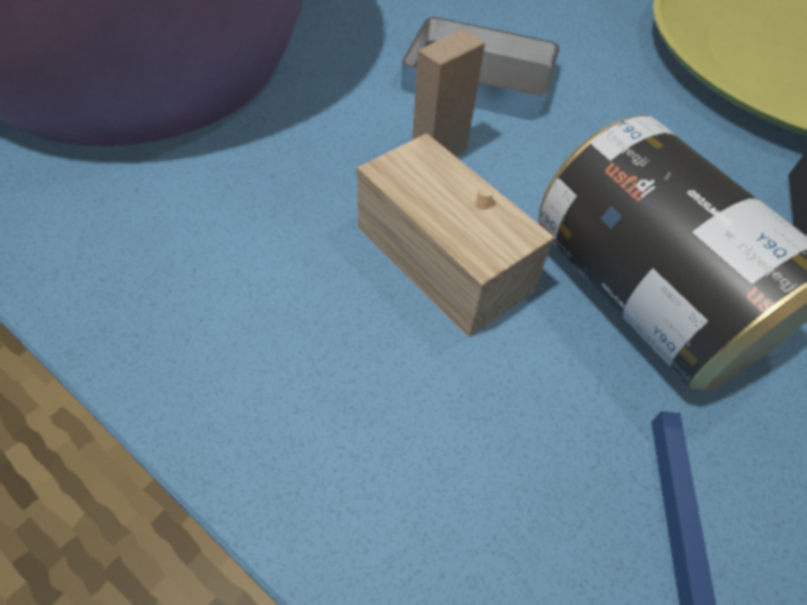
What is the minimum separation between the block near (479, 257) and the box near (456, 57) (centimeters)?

2 cm

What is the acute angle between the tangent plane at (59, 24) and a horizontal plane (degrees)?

84°

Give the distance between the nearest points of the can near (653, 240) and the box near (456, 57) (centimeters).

8 cm

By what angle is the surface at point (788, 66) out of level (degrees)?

0°

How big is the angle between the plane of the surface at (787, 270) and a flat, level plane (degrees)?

11°

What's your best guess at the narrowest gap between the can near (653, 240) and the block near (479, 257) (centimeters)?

1 cm

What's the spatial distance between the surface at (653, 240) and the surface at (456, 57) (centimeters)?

13 cm

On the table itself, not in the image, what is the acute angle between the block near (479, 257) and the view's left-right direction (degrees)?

51°

